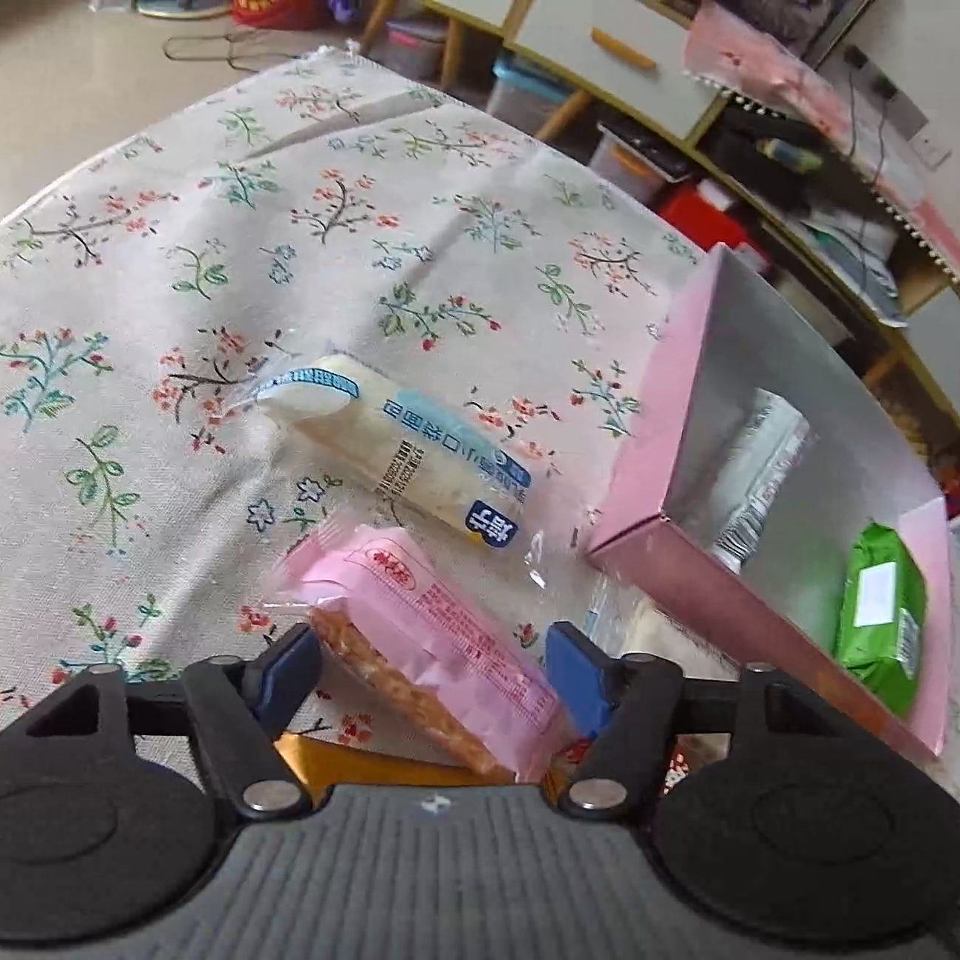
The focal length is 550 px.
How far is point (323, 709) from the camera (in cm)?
15.2
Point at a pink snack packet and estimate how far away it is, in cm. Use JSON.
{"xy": [439, 632], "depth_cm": 13.9}
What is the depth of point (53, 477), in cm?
14.9
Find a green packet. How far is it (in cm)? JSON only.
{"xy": [884, 609], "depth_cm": 20.3}
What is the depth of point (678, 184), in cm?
84.6
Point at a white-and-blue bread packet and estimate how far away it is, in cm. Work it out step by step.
Location: (394, 446)
Edges: (278, 375), (523, 510)
Size in pixels = √((523 - 278)² + (510 - 375)²) = 280 px
Physical size ≈ 9.1 cm
Depth = focal length × physical size / size in pixels = 550 × 9.1 / 280 = 17.9 cm
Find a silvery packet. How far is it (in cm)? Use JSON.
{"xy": [765, 476], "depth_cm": 20.1}
